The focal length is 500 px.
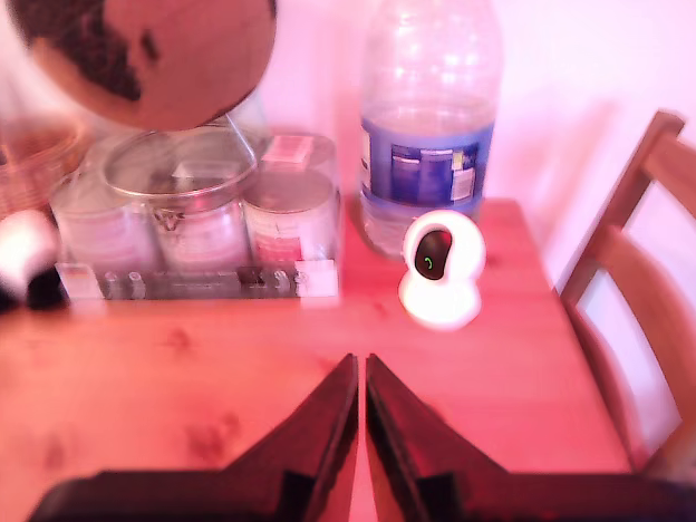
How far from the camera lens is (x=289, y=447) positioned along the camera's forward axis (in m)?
0.085

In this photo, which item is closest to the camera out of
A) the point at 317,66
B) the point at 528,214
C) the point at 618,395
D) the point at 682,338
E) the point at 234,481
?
the point at 234,481

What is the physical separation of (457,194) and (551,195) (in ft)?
0.782

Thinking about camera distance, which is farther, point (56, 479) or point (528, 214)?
point (528, 214)

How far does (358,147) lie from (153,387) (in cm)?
41.5

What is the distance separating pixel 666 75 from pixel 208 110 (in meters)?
0.553

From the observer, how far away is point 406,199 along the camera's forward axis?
22.79 inches

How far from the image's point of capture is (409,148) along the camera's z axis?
1.776 feet

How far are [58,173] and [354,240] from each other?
1.281 ft

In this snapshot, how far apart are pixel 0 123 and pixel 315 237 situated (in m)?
0.526

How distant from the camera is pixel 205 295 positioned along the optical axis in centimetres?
57.8

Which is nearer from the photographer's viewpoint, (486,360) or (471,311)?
(486,360)

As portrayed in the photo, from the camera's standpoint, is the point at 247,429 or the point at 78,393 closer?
the point at 247,429

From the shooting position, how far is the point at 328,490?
0.084 metres

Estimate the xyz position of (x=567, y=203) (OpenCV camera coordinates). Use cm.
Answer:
(32.2, -8.5, 74.2)

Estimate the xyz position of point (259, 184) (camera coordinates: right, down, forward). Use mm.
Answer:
(-100, -86, 569)

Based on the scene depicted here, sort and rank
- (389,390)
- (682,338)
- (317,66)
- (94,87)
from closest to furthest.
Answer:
(389,390)
(94,87)
(682,338)
(317,66)

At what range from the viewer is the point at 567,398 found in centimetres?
46.5

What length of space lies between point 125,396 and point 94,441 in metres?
0.050

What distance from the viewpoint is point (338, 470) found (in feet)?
0.309

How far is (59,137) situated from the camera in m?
0.712

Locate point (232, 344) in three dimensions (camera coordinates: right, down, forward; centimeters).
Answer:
(-12.2, 8.8, 53.5)

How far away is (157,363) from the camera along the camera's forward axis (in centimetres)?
51.7
